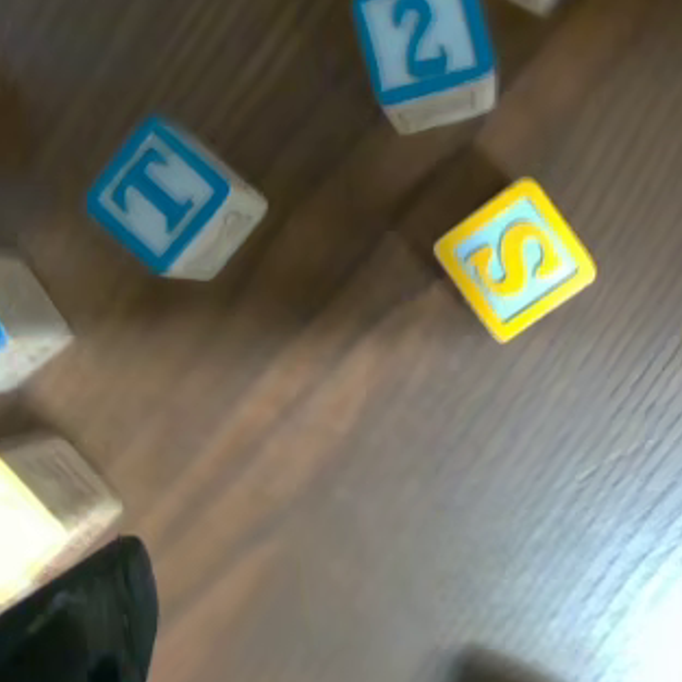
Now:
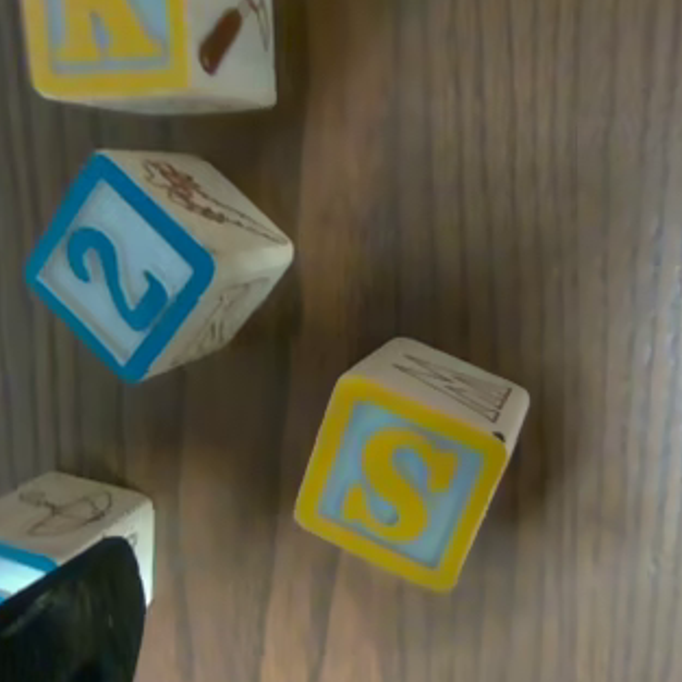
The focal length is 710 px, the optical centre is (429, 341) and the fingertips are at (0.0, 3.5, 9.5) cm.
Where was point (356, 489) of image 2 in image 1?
[489, 249]
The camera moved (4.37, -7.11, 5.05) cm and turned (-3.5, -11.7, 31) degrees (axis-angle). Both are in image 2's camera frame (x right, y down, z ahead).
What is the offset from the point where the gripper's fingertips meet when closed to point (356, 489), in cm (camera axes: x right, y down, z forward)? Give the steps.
In image 1: (489, 249)
Lens distortion: small
Without the rotation = (489, 249) rotated by (3.5, 11.7, -31) degrees = (563, 145)
Disparity in y = 145 - 489 = -344 px
Pixels from centre = 145 - 341 = -196 px
Depth = (focal length * move down - pixels from centre * move ahead) / disparity = (710 * (-7.11) - (-196) * 5.05) / (-344) = (-5048.1 - (-989.8)) / (-344) = -4058.3 / (-344) = 11.8 cm
Right of the camera = (x - centre x) * depth / focal length = (356 - 429) * 11.8 / 710 = -1.2 cm
Down from the camera = (y - centre y) * depth / focal length = (489 - 341) * 11.8 / 710 = 2.5 cm
From the fingertips = (right, down, depth) - fingertips = (-1.2, 2.5, 11.8) - (0.0, 3.5, 9.5) = (-1.2, -1.0, 2.3) cm
Would the fingertips close on that exact spot? no
